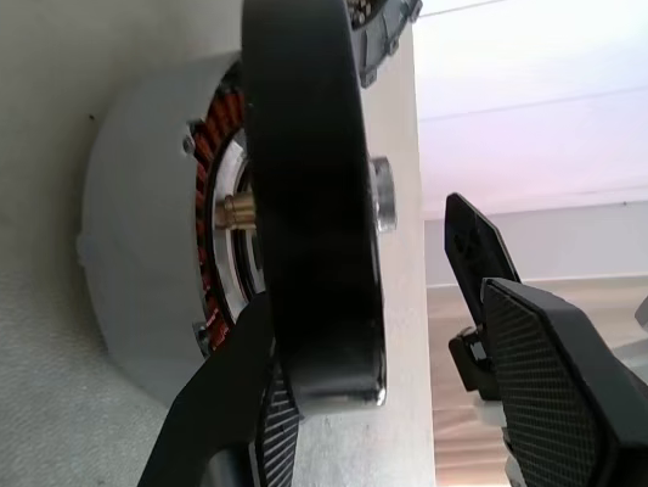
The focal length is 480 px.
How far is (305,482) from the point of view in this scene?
195mm

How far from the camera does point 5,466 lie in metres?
0.079

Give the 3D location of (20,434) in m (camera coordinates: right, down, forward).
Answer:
(-0.052, 0.033, 0.082)

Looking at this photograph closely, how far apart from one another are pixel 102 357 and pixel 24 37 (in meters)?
0.064

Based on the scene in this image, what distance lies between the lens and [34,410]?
0.086m

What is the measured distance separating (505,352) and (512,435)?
15mm

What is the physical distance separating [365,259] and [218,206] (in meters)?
0.051

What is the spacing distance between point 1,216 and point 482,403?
22.3 cm

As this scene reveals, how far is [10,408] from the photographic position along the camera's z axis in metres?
0.082

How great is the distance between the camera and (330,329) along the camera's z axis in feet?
0.222

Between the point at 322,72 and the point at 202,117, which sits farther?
the point at 202,117

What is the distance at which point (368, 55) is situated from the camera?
0.164 meters

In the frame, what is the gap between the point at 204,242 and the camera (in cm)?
9.7

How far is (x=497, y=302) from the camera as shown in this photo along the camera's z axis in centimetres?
9.6

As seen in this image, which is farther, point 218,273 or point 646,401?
point 218,273

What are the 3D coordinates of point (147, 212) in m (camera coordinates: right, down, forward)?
(-0.032, -0.006, 0.090)

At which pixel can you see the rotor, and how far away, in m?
(310, 200), 0.062 m

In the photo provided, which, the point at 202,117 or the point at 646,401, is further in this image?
the point at 202,117

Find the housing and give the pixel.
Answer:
(135, 274)
